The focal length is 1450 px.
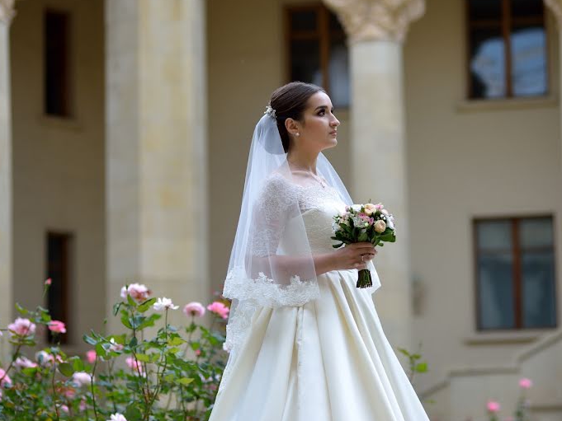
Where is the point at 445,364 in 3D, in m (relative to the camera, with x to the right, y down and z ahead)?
(2.77, 2.60, 24.49)

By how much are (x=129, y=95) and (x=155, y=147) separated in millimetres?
840

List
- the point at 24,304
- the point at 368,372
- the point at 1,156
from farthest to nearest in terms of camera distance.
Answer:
the point at 24,304
the point at 1,156
the point at 368,372

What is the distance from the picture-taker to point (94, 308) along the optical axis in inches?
1004

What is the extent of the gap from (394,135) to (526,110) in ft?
14.6

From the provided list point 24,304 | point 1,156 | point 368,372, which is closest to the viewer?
point 368,372

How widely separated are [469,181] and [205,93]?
5259 millimetres

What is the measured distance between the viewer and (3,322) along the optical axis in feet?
63.0

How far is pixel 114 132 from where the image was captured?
2131 centimetres

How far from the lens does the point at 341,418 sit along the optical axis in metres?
6.19

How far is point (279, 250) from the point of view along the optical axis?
657 cm

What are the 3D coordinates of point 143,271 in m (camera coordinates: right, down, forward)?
(-1.96, 0.87, 20.71)

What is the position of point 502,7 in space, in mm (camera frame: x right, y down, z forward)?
(3884, -3580, 25447)

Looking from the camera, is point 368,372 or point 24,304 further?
point 24,304

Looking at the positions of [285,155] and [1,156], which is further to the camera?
[1,156]

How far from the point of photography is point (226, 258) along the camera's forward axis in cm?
2586

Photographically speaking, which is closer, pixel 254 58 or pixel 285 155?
pixel 285 155

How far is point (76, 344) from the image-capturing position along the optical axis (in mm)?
25139

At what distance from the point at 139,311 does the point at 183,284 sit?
12555 millimetres

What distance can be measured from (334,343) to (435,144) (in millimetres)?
19259

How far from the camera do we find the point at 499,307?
25167 millimetres

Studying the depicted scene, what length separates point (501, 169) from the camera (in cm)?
2509

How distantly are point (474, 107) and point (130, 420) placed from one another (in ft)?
57.0
